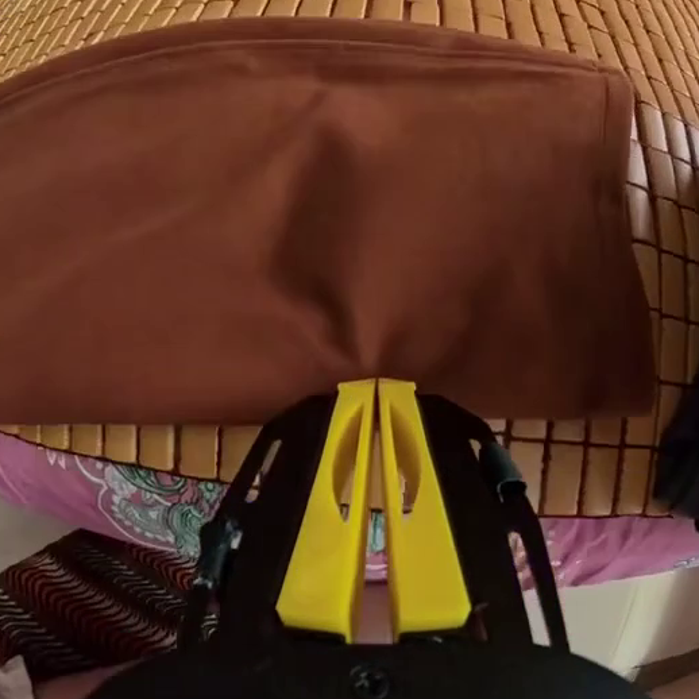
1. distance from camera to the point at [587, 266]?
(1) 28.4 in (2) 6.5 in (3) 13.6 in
(2)
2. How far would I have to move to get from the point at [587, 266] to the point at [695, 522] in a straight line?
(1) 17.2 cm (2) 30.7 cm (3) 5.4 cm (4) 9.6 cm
(1)
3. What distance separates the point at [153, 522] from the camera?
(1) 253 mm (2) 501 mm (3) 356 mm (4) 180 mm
(4)
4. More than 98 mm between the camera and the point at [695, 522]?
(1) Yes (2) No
(1)
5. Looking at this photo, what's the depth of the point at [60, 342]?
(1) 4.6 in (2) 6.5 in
(2)
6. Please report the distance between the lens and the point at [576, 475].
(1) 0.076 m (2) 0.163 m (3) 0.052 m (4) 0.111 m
(2)
